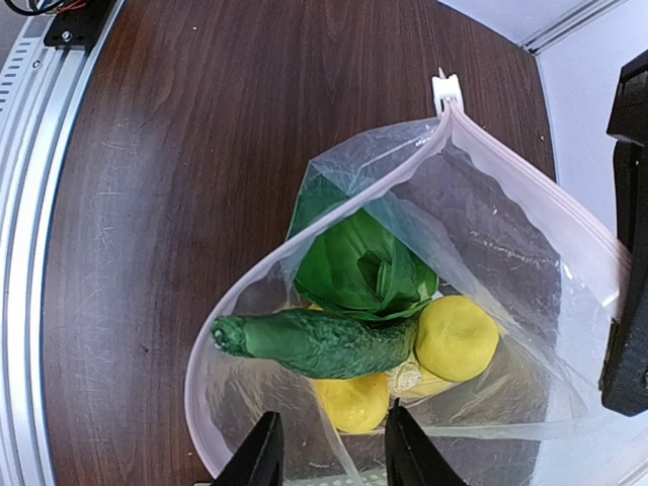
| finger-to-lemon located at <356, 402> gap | 11.1cm |
